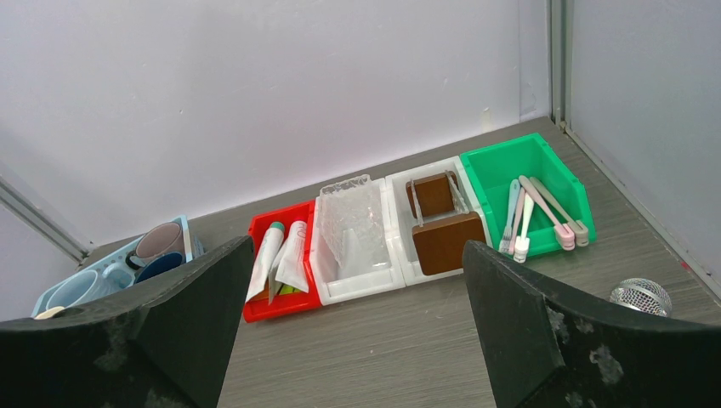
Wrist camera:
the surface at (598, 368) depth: 2.6 inches.
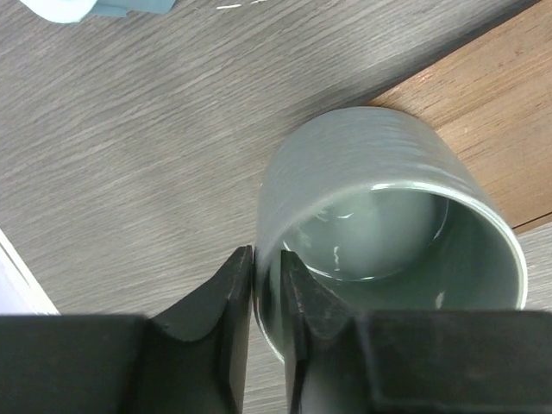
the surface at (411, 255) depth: 8.0 inches.
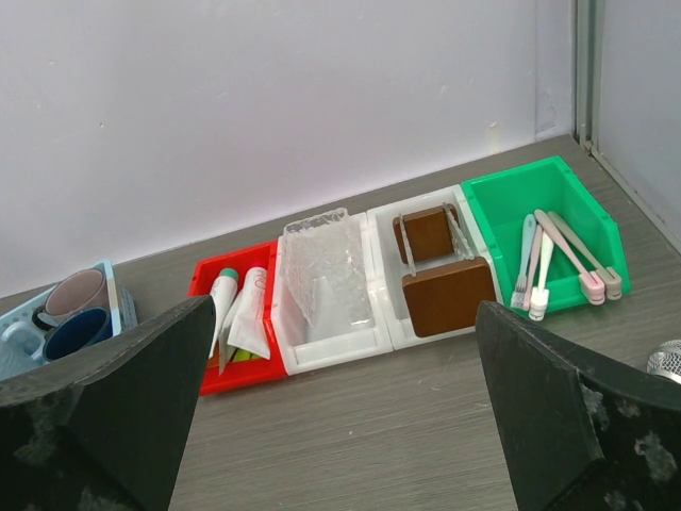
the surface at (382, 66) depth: 25.9 inches.
